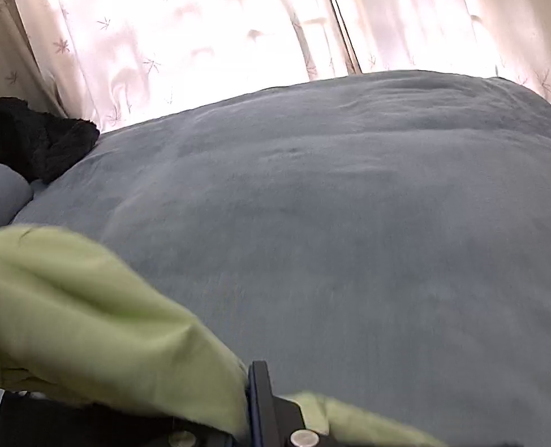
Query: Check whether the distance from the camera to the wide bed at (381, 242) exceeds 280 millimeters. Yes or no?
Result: yes
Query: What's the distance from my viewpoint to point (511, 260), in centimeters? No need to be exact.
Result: around 30 centimeters
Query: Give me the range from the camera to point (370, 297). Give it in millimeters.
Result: around 310 millimeters
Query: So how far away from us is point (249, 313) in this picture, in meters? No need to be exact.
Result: around 0.33 meters
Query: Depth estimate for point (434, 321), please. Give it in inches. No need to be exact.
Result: around 11 inches
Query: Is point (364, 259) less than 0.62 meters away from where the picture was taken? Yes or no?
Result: yes
